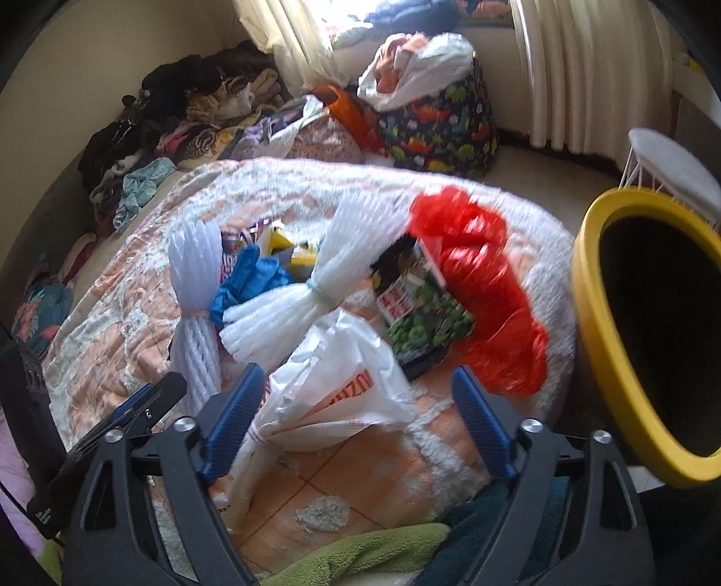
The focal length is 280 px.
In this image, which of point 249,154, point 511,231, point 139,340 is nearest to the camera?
point 511,231

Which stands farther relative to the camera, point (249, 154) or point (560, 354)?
point (249, 154)

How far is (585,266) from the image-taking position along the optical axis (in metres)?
0.132

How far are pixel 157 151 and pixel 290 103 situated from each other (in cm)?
80.0

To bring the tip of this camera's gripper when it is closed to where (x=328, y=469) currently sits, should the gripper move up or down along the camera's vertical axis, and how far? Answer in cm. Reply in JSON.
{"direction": "down", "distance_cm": 6.0}

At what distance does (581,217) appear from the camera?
0.740 m

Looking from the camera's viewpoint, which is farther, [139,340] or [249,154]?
[249,154]

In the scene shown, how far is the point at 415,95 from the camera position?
0.751 meters

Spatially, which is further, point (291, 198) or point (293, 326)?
point (291, 198)

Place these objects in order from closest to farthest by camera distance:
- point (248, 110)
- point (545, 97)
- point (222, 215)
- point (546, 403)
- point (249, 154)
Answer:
point (546, 403)
point (222, 215)
point (545, 97)
point (249, 154)
point (248, 110)

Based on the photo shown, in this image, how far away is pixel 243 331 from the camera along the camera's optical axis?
0.502 feet

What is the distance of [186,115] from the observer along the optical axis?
1.052 meters

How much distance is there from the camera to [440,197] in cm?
16.6

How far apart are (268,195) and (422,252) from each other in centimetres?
25.3

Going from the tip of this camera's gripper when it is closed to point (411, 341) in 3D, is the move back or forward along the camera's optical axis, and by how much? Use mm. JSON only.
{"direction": "forward", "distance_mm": 29}

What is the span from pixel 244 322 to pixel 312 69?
1.624 metres

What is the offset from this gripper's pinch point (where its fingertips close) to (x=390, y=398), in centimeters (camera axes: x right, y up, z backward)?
(1.3, -0.9, 1.3)

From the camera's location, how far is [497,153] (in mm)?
1058

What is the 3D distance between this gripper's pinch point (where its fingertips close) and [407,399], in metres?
0.027

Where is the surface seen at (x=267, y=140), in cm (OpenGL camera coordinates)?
(-40.3, 68.6, -103.9)

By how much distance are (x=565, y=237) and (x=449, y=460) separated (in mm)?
223

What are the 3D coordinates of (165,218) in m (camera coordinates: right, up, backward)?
(-0.442, 0.176, -0.499)

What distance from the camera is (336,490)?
0.407 feet

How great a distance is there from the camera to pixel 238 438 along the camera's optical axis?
0.083m

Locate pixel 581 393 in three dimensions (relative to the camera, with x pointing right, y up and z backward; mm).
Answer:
(174, -76, -153)

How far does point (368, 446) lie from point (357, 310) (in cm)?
9.3

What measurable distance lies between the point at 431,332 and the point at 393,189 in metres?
0.177
